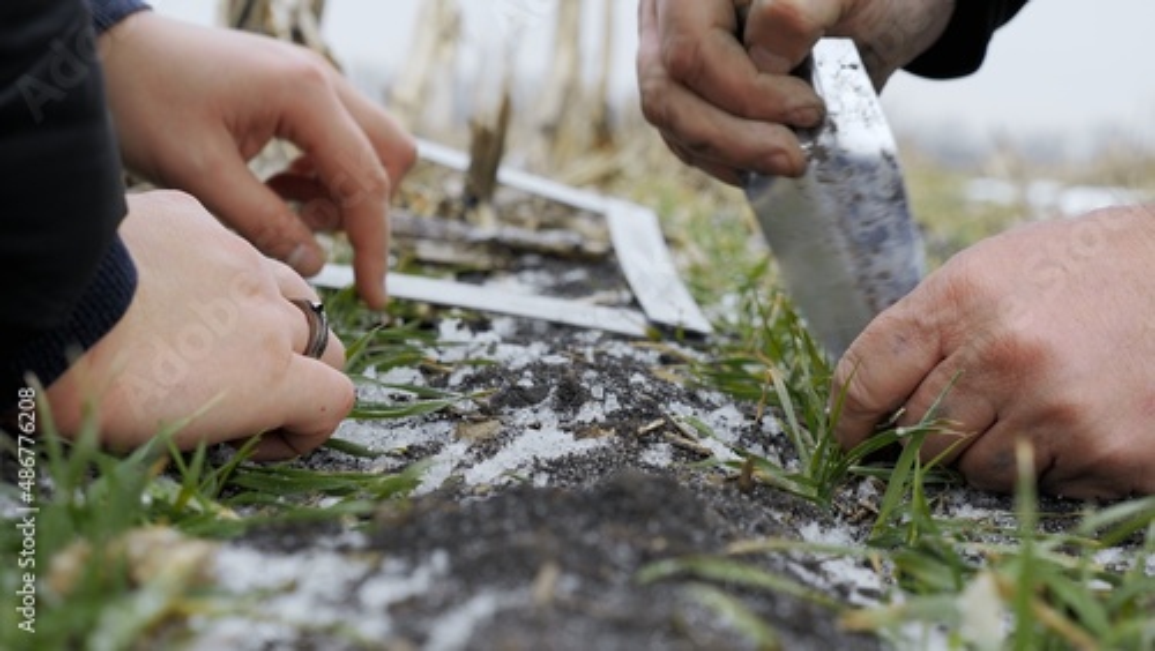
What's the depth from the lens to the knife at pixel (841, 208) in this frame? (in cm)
87.1 cm

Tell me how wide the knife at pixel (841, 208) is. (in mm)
74 mm

